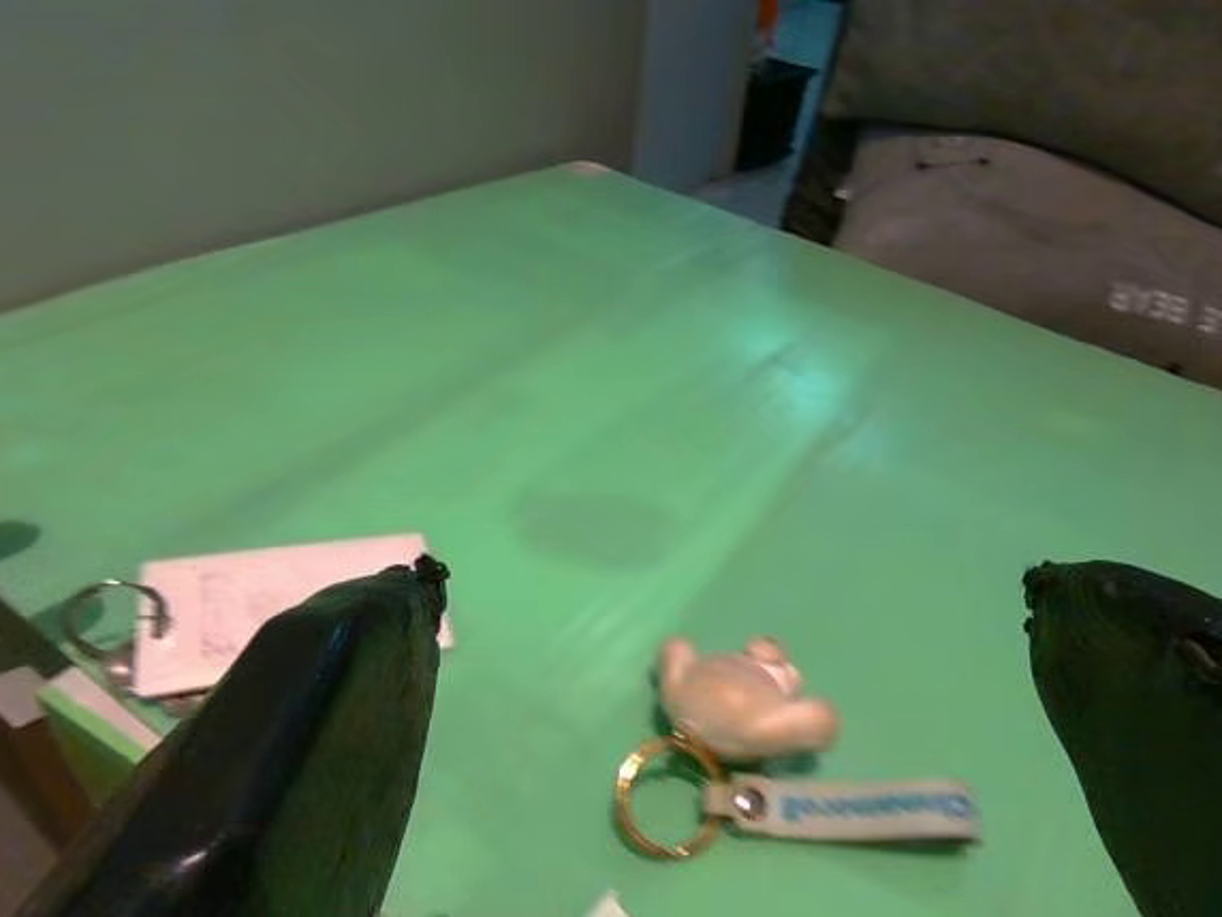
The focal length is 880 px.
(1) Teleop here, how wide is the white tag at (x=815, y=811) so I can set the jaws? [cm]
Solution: Maybe 1.4 centimetres.
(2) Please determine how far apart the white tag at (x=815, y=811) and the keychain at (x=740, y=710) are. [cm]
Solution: Around 3.4 centimetres, point to point.
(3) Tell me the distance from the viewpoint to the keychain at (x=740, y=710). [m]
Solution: Its depth is about 0.230 metres.
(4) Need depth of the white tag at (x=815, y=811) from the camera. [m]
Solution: Roughly 0.231 metres from the viewpoint.
